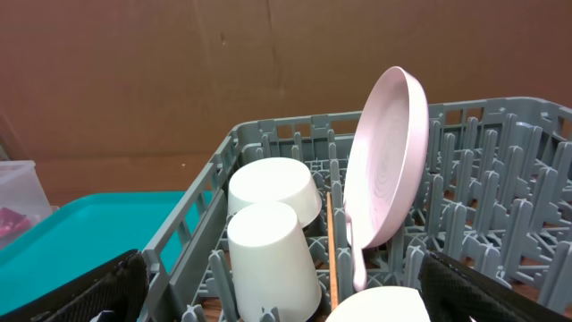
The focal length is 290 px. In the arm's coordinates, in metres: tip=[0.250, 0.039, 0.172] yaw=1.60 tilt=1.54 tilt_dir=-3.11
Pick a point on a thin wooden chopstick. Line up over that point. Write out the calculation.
Thin wooden chopstick: at (328, 197)
Going straight down, the gripper lands: below the image
Offset right in the image ≈ 0.041 m
Offset up in the image ≈ 0.287 m
Image right, in the arm's axes = (cos(yaw), sin(yaw)) = (cos(1.60), sin(1.60)) = (-0.029, 1.000)
Image up, in the arm's axes = (-sin(yaw), cos(yaw)) = (-1.000, -0.029)
Move = offset right · image right + offset up · image up = 0.041 · (-0.029, 1.000) + 0.287 · (-1.000, -0.029) = (-0.288, 0.033) m
Goal = tip + move = (0.250, 0.039) + (-0.288, 0.033) = (-0.038, 0.072) m
Distance to move = √((-0.288)² + 0.033²) = 0.290 m
Lined up before the move (within 0.02 m)? 0.290 ≥ 0.02, so no
